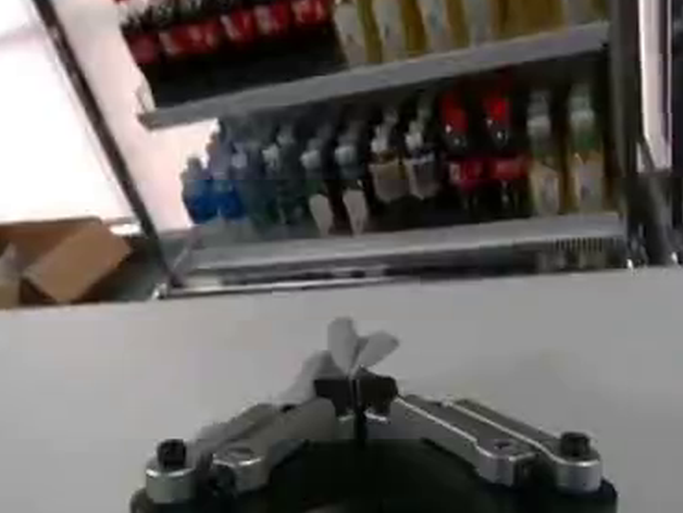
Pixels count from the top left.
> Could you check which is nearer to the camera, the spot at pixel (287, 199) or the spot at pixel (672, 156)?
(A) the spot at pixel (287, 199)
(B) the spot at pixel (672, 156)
(B) the spot at pixel (672, 156)
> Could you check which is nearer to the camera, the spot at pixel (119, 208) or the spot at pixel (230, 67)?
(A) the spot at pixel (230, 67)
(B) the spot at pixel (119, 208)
(A) the spot at pixel (230, 67)
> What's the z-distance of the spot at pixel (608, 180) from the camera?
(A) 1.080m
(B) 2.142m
(A) 1.080m
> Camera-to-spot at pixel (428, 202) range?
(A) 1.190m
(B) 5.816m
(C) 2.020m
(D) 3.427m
(A) 1.190m
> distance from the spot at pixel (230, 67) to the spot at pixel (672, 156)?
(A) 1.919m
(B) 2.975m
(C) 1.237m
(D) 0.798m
(D) 0.798m
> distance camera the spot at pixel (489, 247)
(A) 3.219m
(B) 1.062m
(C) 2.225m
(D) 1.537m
(B) 1.062m
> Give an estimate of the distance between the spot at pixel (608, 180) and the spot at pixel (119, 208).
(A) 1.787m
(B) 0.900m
(A) 1.787m
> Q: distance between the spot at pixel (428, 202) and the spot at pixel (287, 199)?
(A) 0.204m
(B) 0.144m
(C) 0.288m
(C) 0.288m
